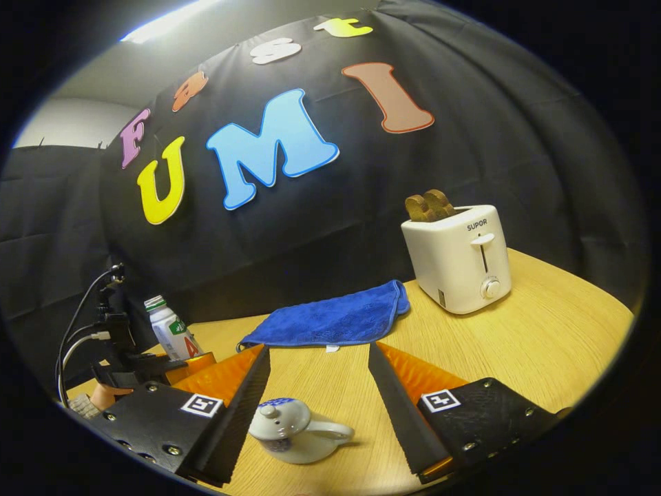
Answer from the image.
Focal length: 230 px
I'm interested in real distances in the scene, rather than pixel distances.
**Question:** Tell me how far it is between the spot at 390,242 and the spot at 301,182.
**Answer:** 11.2 inches

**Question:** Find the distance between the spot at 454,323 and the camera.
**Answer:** 11.1 inches

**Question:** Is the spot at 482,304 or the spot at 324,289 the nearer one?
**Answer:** the spot at 482,304

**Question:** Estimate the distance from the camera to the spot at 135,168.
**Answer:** 23.5 inches

